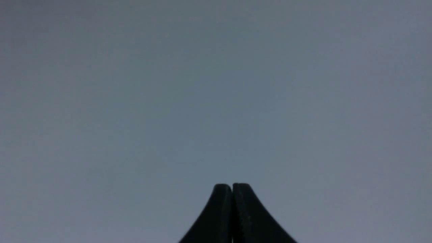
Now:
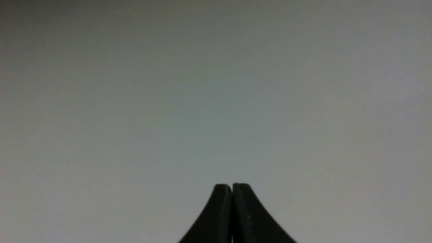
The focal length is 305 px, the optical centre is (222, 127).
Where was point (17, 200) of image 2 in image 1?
[18, 194]
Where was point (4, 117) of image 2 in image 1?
out of view
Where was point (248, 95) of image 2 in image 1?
[258, 81]
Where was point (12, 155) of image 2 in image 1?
[9, 146]
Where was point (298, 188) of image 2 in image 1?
[311, 182]
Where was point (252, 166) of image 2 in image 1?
[262, 158]
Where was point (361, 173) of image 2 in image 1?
[379, 166]
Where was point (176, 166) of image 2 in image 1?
[181, 158]
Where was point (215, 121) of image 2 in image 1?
[222, 109]
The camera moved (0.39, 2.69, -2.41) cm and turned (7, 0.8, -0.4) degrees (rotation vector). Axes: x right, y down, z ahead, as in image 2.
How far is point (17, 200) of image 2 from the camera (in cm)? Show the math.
Match in image 1: (18, 194)
Lens distortion: small
Corrected for the turn = (18, 194) rotated by (-7, -0.8, 0.4) degrees = (4, 234)
Disparity in y = 234 - 200 = 34 px
Pixels from centre = 234 - 127 = 107 px
Depth = (focal length * move down - pixels from centre * move ahead) / disparity = (305 * 2.69 - 107 * (-2.41)) / 34 = (820.45 - (-257.87)) / 34 = 1078.32 / 34 = 31.7 cm
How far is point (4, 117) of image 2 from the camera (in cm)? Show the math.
Match in image 1: out of view, so can't triangulate
Depth by eye ≈ 35.4 cm
